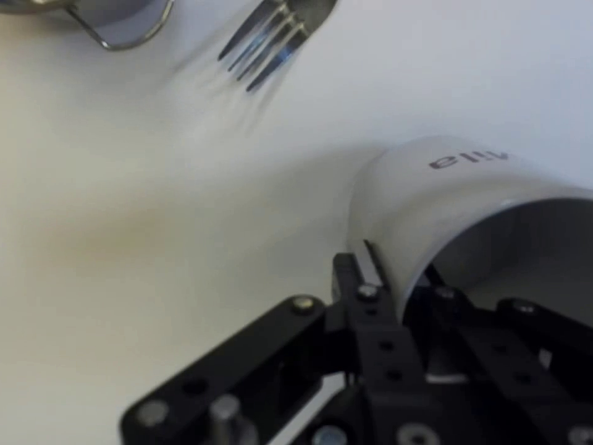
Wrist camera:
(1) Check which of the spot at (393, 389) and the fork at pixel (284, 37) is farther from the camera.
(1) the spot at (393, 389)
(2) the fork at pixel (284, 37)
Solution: 2
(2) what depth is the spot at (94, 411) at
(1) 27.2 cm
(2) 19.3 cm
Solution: 1
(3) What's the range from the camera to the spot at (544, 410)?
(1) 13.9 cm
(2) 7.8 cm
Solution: 2
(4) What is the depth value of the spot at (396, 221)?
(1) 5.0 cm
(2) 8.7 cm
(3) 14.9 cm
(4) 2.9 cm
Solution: 3
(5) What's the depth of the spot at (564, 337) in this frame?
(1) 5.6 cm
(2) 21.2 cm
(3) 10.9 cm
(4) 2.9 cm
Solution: 3
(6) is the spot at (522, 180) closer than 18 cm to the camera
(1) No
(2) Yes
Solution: 2
